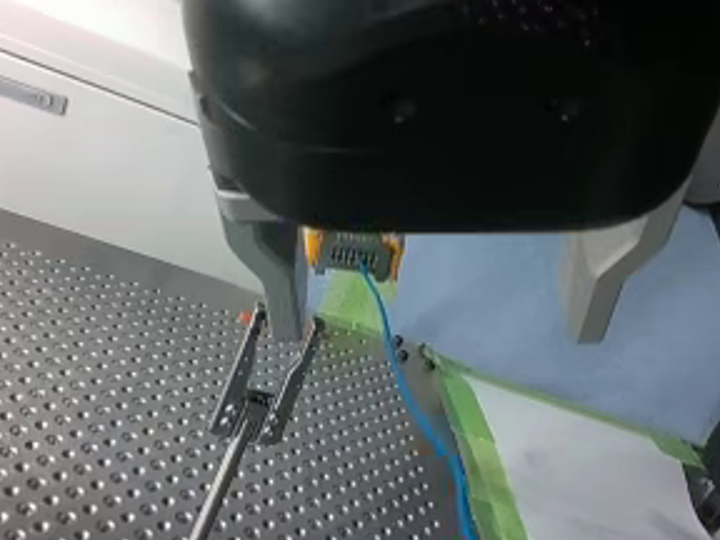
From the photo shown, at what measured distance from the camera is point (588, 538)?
23.11 inches

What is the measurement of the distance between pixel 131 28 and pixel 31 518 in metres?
1.057

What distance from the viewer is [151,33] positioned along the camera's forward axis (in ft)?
4.220

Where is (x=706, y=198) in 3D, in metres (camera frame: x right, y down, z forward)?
(0.546, -0.112, 1.195)

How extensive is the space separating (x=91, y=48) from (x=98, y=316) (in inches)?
28.92

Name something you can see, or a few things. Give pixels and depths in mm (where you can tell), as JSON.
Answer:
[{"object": "cable", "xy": [408, 406]}, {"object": "forked clip", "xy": [261, 408], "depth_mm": 329}]

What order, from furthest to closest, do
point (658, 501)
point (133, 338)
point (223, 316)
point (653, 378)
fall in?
point (653, 378), point (658, 501), point (223, 316), point (133, 338)

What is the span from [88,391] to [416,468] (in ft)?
0.791

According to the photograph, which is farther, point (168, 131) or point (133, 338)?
point (168, 131)

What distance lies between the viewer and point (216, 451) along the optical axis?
49.1 centimetres

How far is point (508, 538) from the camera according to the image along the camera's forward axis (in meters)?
0.533

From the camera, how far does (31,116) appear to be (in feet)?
3.589

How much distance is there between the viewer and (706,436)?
0.921 meters

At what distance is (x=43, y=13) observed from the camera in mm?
1256

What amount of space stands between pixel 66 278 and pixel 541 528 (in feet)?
1.382

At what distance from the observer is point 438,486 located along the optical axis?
1.833 feet

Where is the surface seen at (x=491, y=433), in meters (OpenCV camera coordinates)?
(0.117, 0.146, 0.669)

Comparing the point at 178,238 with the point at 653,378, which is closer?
the point at 653,378
